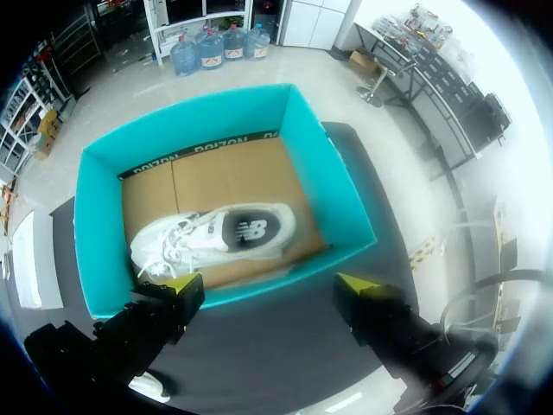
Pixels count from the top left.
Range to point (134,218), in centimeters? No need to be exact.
Its depth is about 31 centimeters.
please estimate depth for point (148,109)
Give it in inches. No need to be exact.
Roughly 51 inches.
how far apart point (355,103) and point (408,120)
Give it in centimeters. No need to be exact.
Just about 95 centimeters.
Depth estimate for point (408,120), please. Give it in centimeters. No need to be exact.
The depth is 175 centimeters.
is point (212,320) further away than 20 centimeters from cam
yes
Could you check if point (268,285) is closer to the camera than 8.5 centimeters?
no
